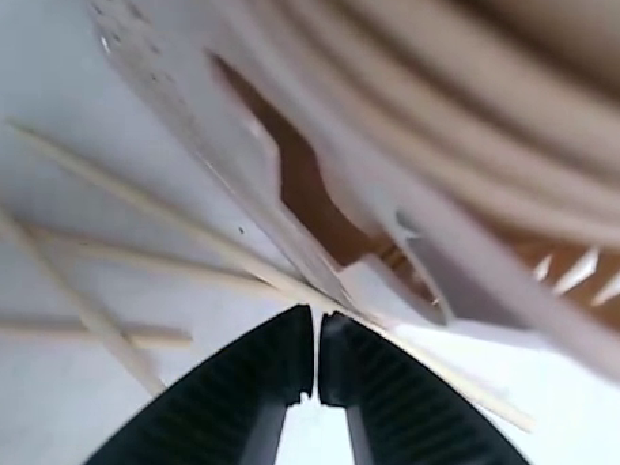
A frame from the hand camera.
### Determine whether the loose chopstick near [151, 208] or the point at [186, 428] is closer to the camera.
The point at [186, 428].

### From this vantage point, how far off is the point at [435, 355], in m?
0.199m.

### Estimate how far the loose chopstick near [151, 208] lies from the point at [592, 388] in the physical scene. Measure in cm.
15.8cm.

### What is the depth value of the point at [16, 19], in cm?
21.1cm.

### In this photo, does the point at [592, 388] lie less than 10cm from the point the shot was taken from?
No.

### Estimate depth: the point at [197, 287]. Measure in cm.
19.9cm.

